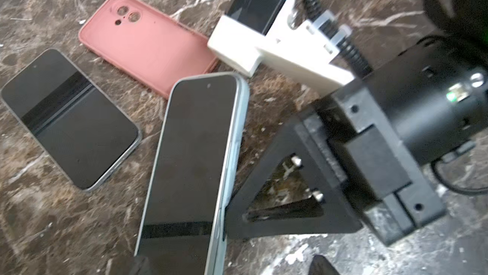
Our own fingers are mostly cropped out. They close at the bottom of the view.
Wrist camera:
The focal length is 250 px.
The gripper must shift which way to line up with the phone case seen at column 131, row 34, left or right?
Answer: left
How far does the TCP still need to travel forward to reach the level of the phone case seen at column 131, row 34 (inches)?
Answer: 9.1
